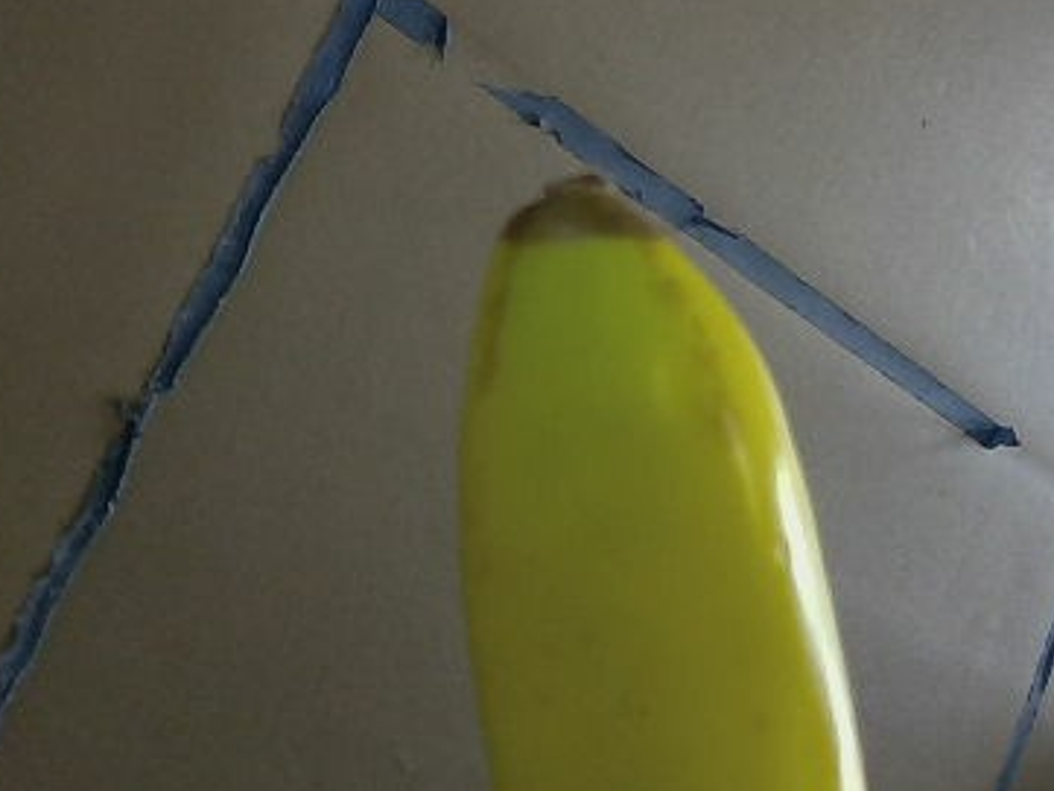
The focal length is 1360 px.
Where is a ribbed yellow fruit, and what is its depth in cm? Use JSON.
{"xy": [652, 629], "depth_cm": 13.5}
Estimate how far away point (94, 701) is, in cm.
29.3
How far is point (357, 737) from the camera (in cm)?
33.7
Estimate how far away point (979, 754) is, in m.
0.52
